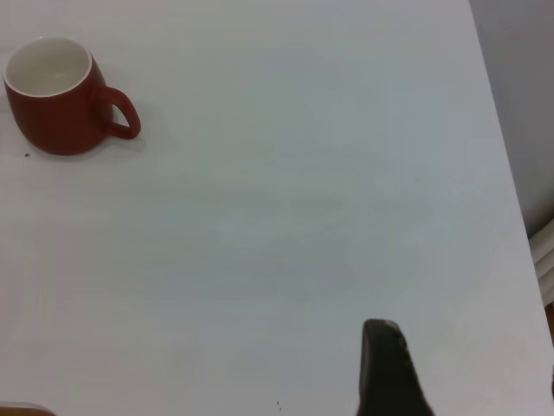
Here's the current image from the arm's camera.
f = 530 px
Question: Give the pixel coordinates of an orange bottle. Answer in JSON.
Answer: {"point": null}

Question: Tell me the distance from the viewpoint to the red cup. [cm] Answer in JSON.
Answer: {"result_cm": 47.9}

